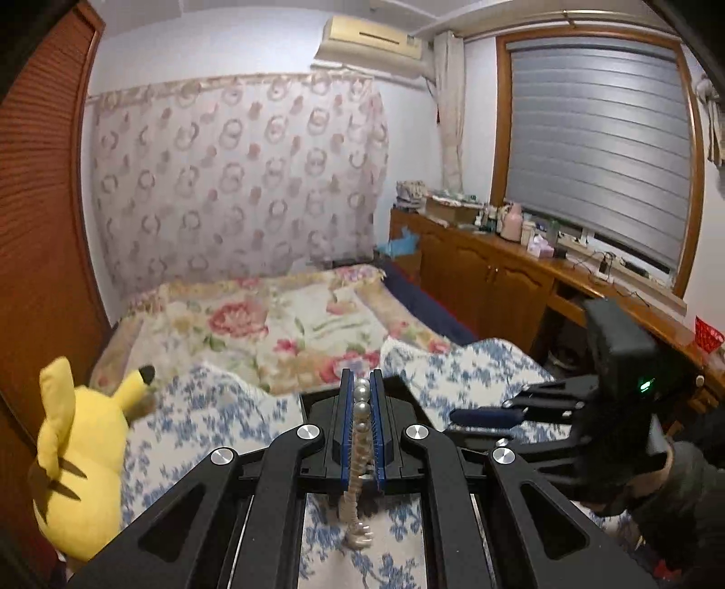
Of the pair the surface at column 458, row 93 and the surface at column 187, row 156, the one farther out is the surface at column 458, row 93.
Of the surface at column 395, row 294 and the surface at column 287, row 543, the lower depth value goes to the surface at column 287, row 543.
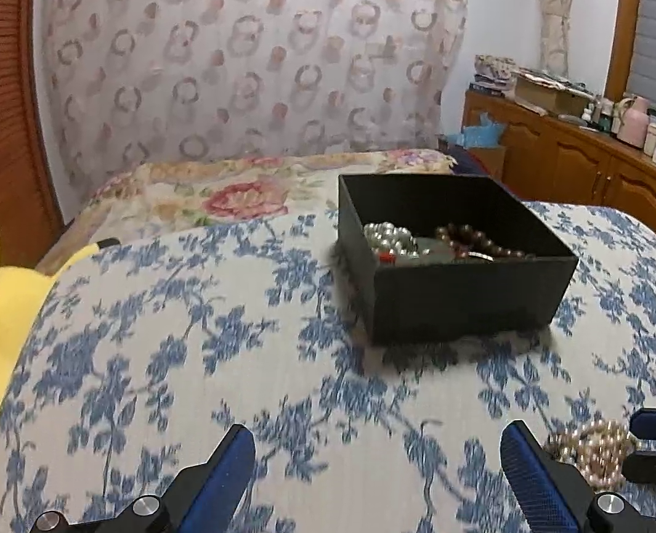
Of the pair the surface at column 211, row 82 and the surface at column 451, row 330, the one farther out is the surface at column 211, row 82.
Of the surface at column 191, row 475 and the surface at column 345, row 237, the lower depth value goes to the surface at column 191, row 475.
